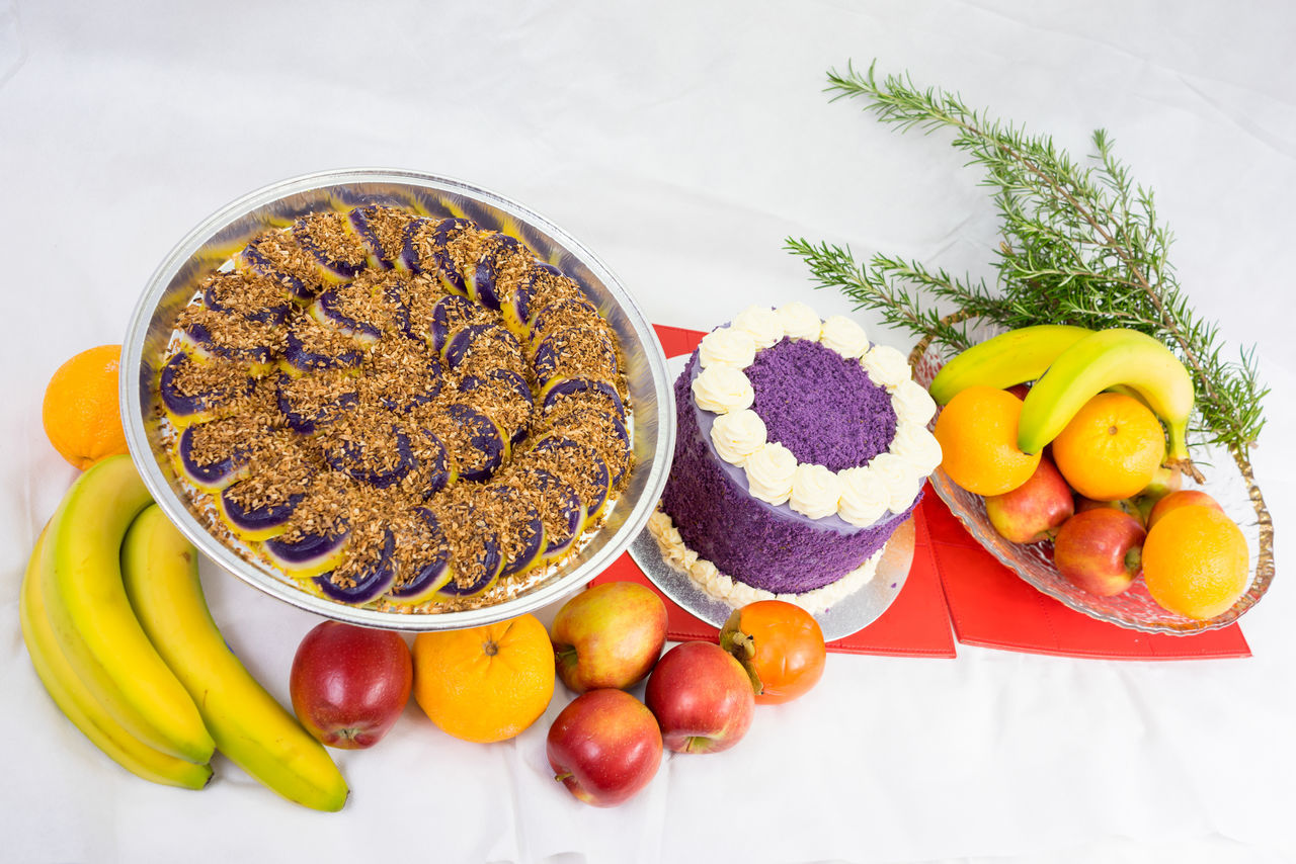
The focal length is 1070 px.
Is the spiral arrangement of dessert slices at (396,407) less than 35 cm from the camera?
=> no
